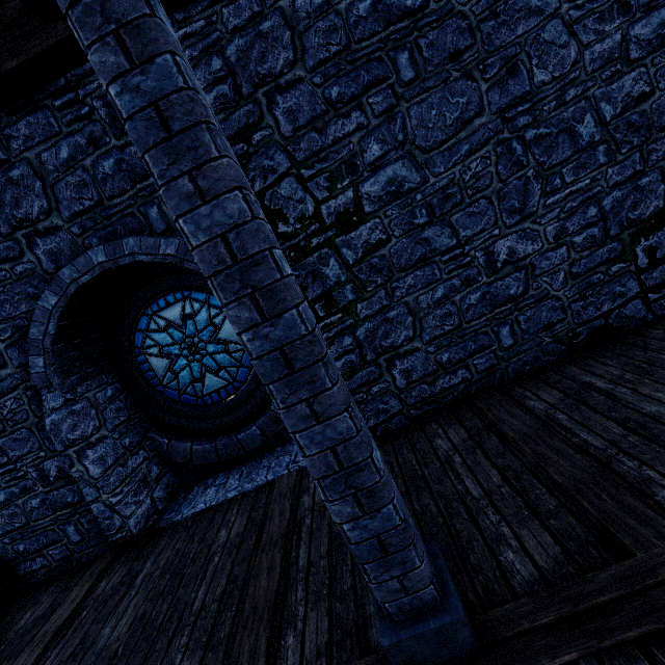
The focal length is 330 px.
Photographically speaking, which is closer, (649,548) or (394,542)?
(394,542)

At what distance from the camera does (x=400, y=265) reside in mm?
4332

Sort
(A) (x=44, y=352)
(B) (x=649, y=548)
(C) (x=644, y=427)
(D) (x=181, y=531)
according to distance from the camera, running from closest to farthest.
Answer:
(B) (x=649, y=548) → (C) (x=644, y=427) → (A) (x=44, y=352) → (D) (x=181, y=531)

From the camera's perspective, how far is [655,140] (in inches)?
160

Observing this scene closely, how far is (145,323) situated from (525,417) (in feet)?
18.9

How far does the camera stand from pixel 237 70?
12.8 feet

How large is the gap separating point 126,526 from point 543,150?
24.7ft

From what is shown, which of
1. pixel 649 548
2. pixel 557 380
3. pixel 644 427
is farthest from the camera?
pixel 557 380

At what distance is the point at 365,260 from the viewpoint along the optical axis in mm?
4316

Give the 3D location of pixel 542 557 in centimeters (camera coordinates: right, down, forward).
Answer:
(149, 159, 235)

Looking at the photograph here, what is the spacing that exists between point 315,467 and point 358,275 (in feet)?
9.72

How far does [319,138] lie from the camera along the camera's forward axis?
4.04m

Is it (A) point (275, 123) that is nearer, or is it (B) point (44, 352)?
(A) point (275, 123)

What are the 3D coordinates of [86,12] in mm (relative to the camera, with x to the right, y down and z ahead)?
(-1028, -1336, 1391)

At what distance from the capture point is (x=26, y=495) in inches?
195

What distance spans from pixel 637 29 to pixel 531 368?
4130 mm

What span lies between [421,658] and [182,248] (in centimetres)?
443

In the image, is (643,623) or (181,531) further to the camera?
(181,531)

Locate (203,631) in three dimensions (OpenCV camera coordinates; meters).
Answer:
(-1.18, 2.73, 3.04)

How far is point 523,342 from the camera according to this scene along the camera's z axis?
179 inches

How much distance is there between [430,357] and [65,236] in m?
5.02

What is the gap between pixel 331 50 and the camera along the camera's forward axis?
12.6 ft

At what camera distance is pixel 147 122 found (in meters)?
1.47
